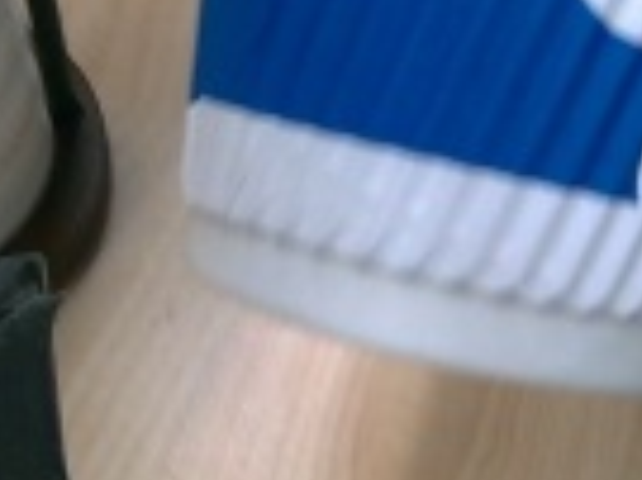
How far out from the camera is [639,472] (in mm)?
210

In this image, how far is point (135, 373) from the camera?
221 mm

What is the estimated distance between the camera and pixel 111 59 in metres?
0.275

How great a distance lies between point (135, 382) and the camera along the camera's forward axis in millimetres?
220

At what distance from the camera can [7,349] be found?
0.087 m

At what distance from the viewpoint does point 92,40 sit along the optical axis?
0.914ft

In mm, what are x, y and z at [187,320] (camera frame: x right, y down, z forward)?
(-29, 18, 229)

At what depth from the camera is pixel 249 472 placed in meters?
0.209

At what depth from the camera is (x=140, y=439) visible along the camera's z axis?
213mm

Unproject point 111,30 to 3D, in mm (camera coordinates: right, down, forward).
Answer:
(-56, -56, 281)

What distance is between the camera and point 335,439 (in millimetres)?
213
